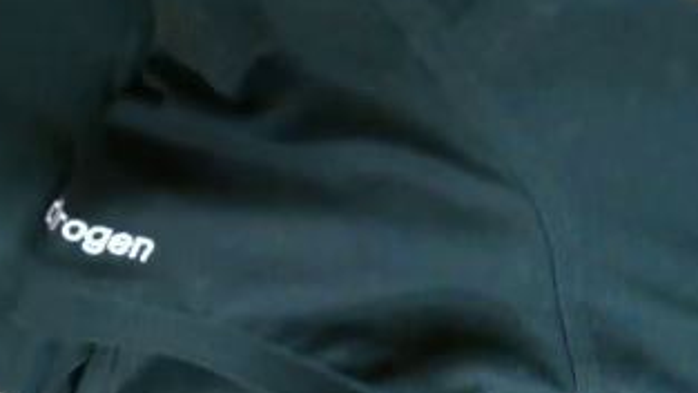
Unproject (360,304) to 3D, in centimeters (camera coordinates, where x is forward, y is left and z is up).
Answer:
(24.4, -0.3, -3.6)

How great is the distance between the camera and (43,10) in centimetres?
19.8

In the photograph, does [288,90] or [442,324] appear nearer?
[288,90]

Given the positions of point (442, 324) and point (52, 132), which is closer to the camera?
point (52, 132)

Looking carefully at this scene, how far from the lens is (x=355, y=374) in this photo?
25.2cm

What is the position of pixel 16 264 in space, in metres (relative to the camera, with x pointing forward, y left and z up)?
(0.225, 0.110, -0.023)

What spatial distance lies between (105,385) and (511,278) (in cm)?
14.6

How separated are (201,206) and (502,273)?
10.1 centimetres

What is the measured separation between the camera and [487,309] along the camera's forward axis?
0.25m

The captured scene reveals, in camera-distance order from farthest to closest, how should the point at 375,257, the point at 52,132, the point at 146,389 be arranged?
1. the point at 146,389
2. the point at 375,257
3. the point at 52,132

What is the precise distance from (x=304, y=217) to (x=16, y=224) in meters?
0.09

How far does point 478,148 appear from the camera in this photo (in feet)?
0.76

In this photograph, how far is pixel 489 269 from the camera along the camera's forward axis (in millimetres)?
246

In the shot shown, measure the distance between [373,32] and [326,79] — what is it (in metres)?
0.02

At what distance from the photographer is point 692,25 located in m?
0.23

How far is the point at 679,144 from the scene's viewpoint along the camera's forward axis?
0.782ft

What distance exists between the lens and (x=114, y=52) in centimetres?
20.7

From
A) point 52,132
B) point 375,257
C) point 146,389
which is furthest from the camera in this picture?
point 146,389

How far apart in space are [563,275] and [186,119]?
132 millimetres

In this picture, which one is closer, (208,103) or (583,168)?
(208,103)

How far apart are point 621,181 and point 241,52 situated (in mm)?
123

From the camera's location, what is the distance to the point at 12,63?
0.20m

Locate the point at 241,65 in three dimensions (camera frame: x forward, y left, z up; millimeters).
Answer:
(213, 32, 39)
